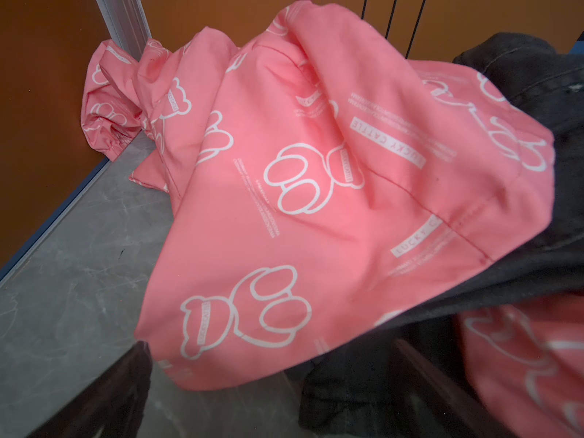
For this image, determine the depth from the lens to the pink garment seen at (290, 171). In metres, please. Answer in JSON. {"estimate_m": 0.141}
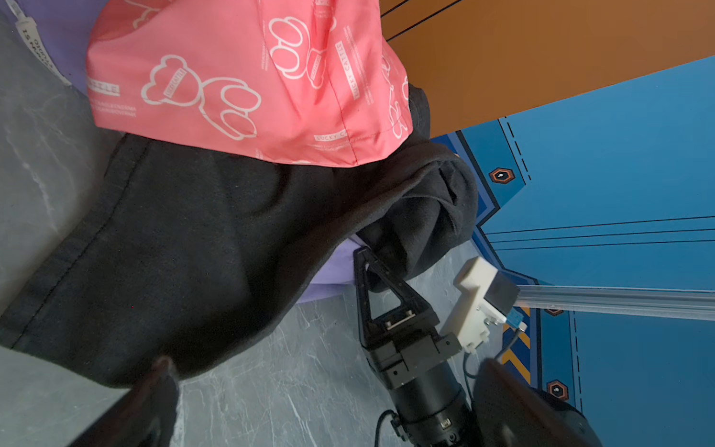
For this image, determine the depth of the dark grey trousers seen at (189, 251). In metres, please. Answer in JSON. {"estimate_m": 0.226}
